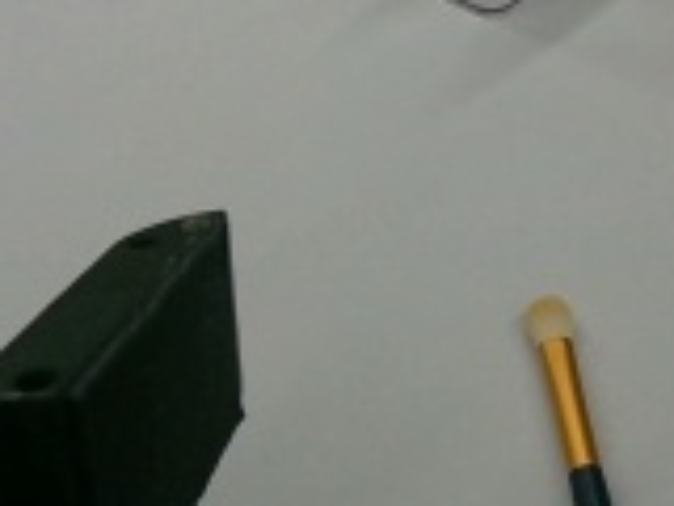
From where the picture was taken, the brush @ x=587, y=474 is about 0.194 metres away.
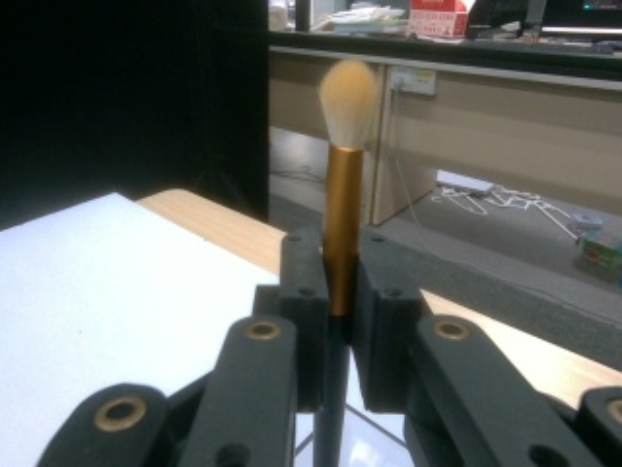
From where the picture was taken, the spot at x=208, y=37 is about 1.299 metres away.
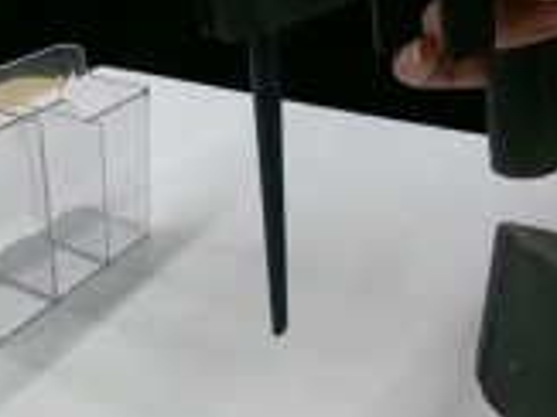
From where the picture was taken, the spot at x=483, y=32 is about 0.230 metres away.
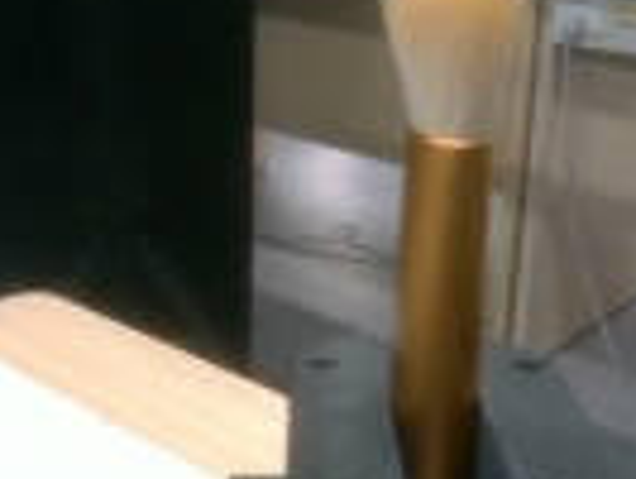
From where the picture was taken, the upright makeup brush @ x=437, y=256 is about 0.080 metres away.
